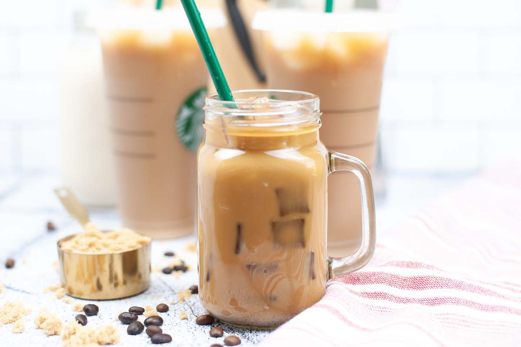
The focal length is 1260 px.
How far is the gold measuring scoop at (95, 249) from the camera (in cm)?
75.1
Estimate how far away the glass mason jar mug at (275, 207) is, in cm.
68.9
